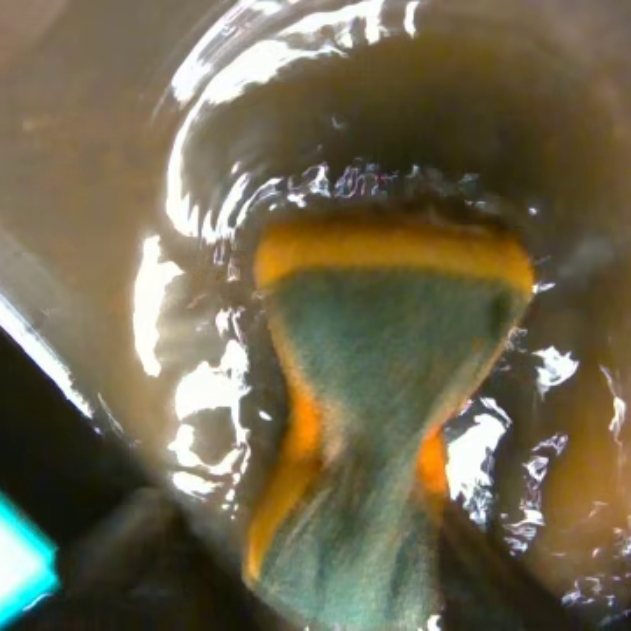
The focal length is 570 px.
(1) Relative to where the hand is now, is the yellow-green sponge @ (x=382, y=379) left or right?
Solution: Right, I think.
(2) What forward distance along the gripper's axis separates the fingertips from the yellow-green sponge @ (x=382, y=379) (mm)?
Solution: Around 23 mm to go.
